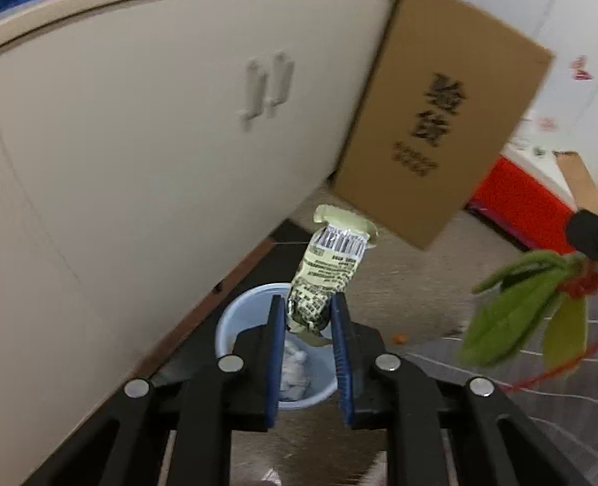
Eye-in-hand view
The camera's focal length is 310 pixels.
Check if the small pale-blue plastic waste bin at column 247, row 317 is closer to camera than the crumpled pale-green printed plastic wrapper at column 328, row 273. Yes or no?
No

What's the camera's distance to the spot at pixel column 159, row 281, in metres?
0.523 m

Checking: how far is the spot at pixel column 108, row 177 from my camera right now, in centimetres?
29.5 cm

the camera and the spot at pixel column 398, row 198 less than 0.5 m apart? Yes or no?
No

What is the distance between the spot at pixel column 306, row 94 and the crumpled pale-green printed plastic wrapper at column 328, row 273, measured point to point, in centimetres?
54.7 cm

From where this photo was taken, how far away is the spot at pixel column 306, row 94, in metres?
0.582 m

